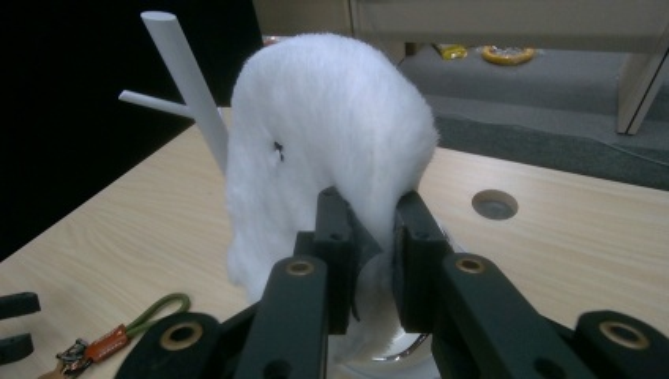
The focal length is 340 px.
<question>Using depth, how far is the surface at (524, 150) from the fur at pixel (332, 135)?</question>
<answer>The estimated distance from the fur at pixel (332, 135) to the surface at (524, 150) is 157.9 cm.</answer>
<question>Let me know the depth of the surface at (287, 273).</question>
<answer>The z-distance from the camera to the surface at (287, 273) is 6.8 cm.</answer>
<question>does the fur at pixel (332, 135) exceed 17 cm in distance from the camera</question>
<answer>No</answer>
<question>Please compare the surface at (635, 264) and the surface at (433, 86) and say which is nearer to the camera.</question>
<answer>Out of the surface at (635, 264) and the surface at (433, 86), closest to the camera is the surface at (635, 264).</answer>
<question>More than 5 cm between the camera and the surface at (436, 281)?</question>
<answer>Yes</answer>
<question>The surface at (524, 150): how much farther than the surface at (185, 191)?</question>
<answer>The front-to-back separation from the surface at (185, 191) back to the surface at (524, 150) is 93.9 cm.</answer>
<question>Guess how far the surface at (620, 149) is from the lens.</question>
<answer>The camera sees the surface at (620, 149) at a depth of 134.6 cm.</answer>
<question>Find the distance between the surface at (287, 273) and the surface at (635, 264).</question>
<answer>The 3D distance between the surface at (287, 273) and the surface at (635, 264) comes to 39.0 cm.</answer>
